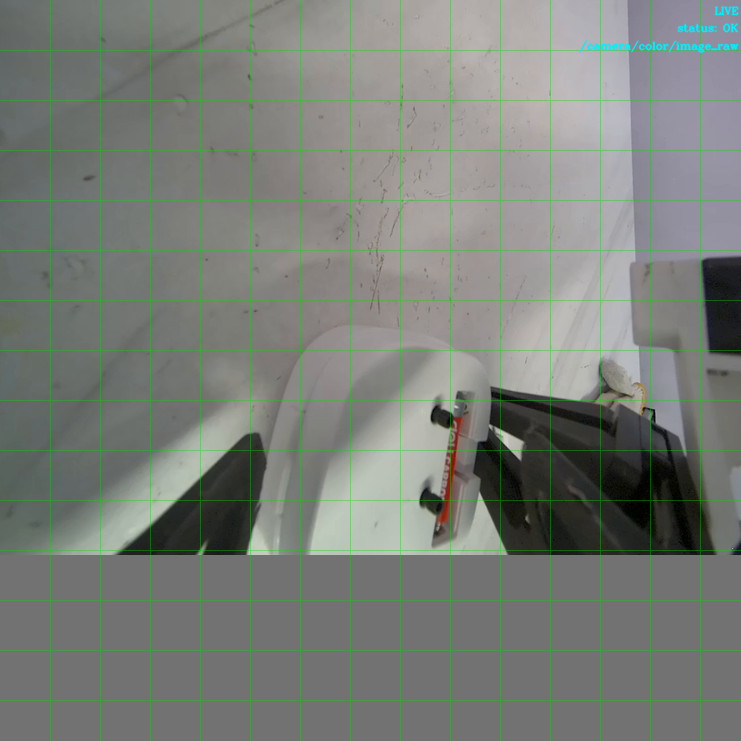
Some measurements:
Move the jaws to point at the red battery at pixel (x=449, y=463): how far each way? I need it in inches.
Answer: right: 0.9 / down: 1.5
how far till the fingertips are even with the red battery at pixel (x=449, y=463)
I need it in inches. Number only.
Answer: 0.9
